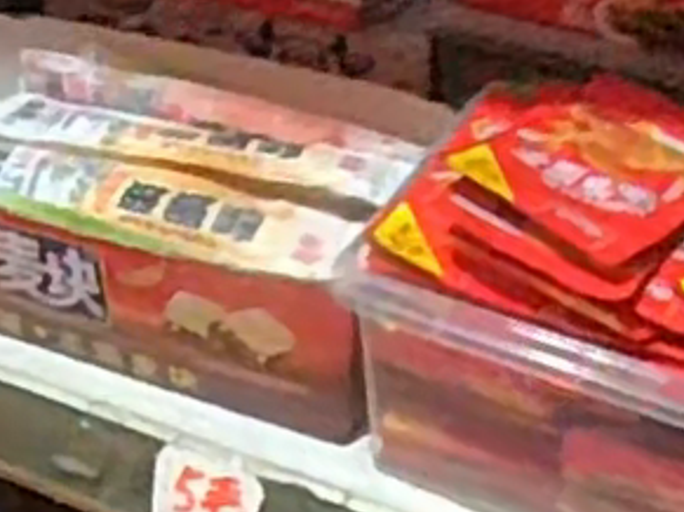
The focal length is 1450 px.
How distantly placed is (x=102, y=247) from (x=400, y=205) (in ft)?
0.384

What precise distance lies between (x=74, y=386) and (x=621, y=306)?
22.6cm

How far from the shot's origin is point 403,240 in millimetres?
511

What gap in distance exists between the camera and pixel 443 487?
1.846 ft

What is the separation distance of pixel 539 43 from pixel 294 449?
21.8 cm

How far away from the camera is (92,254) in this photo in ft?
1.827

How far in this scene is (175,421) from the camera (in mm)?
565

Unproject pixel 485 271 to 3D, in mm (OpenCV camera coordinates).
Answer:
(48, 5, 505)

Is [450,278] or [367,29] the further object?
[367,29]

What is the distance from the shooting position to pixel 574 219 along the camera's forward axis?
1.578 ft

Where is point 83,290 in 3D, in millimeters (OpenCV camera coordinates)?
(-104, 14, 576)

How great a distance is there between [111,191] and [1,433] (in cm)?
11.0

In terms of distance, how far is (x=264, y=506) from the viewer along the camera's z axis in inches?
21.19

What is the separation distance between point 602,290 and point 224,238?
0.559ft

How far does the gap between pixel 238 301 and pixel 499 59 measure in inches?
7.72

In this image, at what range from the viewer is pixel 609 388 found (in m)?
0.488

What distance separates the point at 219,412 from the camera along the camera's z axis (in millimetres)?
578

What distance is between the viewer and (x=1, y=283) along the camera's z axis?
0.590m

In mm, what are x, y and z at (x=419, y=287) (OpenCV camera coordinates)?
(26, 11, 503)
